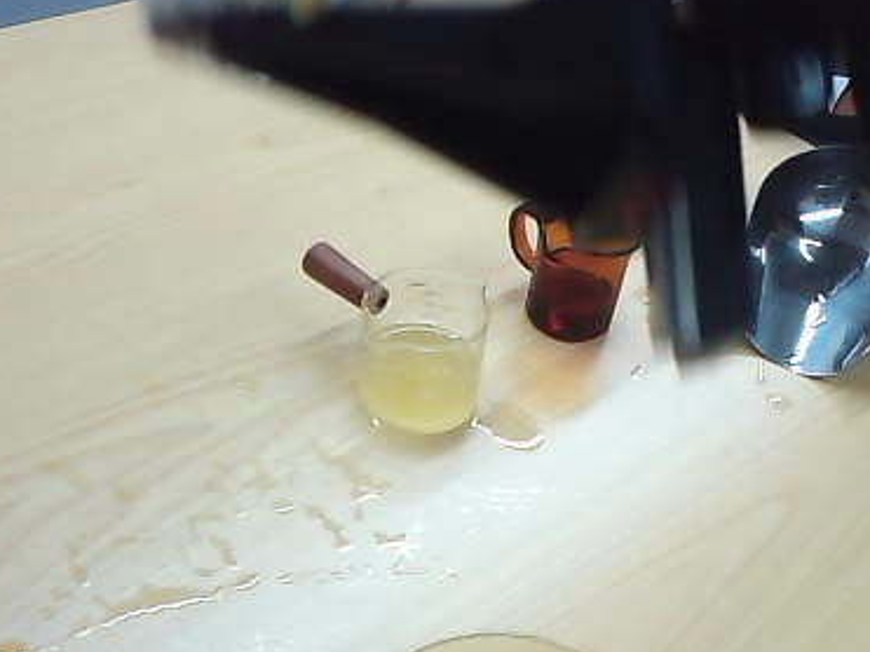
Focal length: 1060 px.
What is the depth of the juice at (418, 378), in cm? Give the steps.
Physical span ≈ 5.7 cm
Endpoints: (359, 371), (476, 385)
Span in the image = √((476 − 359)² + (385 − 371)²) = 118 px
Distance from the camera = focal length × physical span ÷ span in the image = 1060 × 5.7 ÷ 118 = 51.2 cm
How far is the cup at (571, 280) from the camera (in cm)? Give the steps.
Physical span ≈ 5.8 cm
Endpoints: (521, 262), (618, 297)
Span in the image = √((618 − 521)² + (297 − 262)²) = 103 px
Distance from the camera = focal length × physical span ÷ span in the image = 1060 × 5.8 ÷ 103 = 59.7 cm
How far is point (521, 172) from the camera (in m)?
0.184
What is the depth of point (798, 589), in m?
0.494
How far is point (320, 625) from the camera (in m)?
0.435
